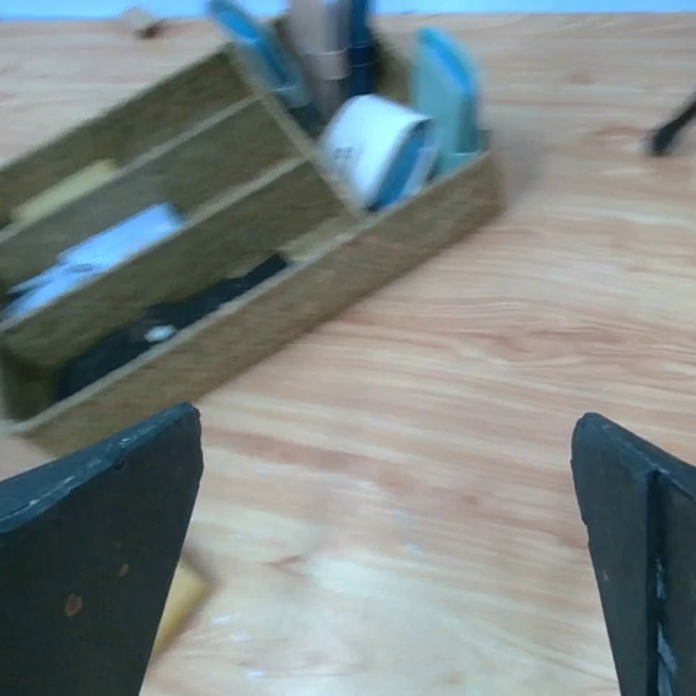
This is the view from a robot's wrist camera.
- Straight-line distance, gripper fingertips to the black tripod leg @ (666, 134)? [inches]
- Approx. 14.7 inches
